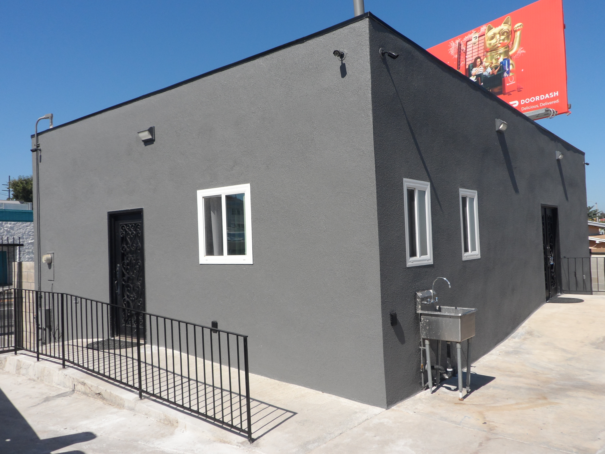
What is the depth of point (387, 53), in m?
5.02
